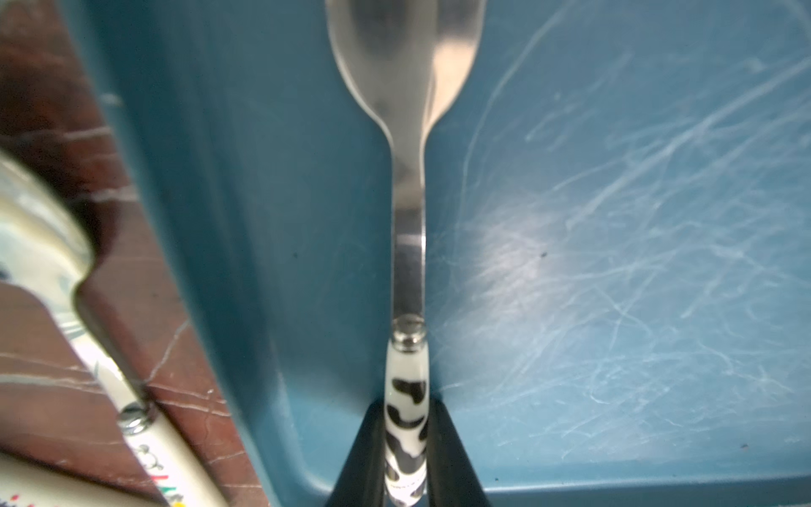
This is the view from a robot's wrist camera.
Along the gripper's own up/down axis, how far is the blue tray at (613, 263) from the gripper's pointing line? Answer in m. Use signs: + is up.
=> 0.055
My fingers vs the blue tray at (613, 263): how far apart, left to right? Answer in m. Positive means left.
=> -0.050
